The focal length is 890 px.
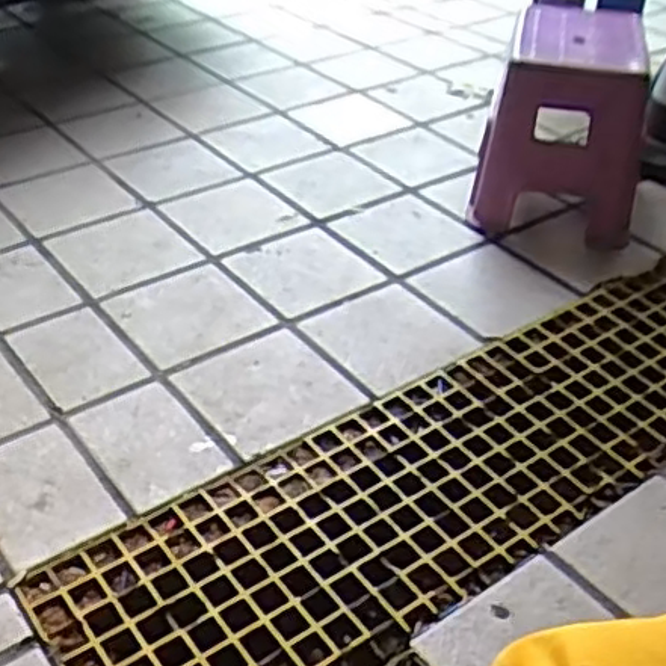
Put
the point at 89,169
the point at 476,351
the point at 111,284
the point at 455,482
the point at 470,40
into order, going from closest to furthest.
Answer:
1. the point at 455,482
2. the point at 476,351
3. the point at 111,284
4. the point at 89,169
5. the point at 470,40

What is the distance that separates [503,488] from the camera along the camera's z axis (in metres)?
1.082

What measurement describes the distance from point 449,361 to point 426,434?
5.85 inches

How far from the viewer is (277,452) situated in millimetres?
1123

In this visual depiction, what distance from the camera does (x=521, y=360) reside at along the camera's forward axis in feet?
4.188

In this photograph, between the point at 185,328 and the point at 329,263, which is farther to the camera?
the point at 329,263

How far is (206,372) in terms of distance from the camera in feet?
4.057

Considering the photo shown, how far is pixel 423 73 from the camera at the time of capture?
2134 mm

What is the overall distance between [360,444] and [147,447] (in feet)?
0.882

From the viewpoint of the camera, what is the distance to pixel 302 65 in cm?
224.7

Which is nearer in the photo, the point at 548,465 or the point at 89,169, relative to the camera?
the point at 548,465

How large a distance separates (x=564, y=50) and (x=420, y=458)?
2.698 feet

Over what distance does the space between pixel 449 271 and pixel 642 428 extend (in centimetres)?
43.0

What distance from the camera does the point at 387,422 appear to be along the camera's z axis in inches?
46.05

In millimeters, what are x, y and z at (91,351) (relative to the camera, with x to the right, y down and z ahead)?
(-343, 26, 1267)

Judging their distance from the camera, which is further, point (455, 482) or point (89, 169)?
point (89, 169)

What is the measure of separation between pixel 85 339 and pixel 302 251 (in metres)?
0.407

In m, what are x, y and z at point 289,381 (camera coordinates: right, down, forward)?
(-0.060, 0.067, 1.229)

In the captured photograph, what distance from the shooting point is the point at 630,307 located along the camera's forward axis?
1.384 meters

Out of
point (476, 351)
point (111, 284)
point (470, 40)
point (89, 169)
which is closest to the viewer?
point (476, 351)

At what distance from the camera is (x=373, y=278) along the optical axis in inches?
57.25

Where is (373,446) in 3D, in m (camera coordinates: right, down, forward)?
(0.052, 0.144, 1.133)

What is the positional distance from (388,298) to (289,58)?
1100 millimetres
